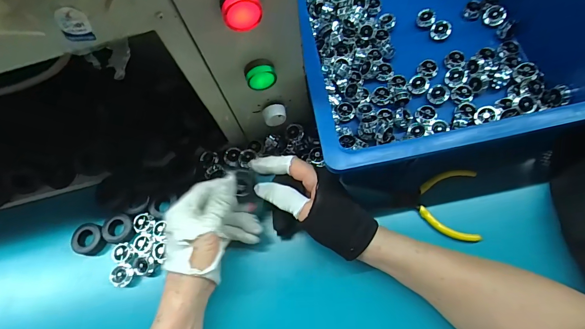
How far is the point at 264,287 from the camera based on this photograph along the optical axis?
1.337ft

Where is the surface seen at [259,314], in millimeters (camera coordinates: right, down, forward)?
(-40, 179, 403)

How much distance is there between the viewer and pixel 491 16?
17.64 inches

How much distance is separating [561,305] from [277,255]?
0.899ft

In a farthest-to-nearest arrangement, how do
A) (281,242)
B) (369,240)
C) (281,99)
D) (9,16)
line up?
(281,242)
(281,99)
(369,240)
(9,16)

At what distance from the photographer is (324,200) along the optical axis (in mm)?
335

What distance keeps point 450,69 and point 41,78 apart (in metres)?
0.492

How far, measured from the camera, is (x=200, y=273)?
31.5cm

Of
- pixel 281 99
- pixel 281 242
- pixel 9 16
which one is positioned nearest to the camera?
pixel 9 16

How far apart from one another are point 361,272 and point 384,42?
294mm

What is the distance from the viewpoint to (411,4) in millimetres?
492

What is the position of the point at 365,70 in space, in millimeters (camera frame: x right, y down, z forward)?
(96, -123, 442)

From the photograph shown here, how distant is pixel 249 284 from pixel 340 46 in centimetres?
33.4

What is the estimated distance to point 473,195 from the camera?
1.306ft

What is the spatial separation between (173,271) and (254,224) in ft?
0.305

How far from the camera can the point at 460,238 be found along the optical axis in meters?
0.367

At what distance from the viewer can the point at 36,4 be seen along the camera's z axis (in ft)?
0.680

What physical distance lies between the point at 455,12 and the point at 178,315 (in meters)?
0.510

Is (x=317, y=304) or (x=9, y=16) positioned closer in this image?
(x=9, y=16)

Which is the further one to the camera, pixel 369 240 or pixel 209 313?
pixel 209 313

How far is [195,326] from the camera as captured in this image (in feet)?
1.089

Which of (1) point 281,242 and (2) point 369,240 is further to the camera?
(1) point 281,242

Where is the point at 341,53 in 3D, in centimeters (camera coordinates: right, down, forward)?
(6.7, -15.3, 46.5)
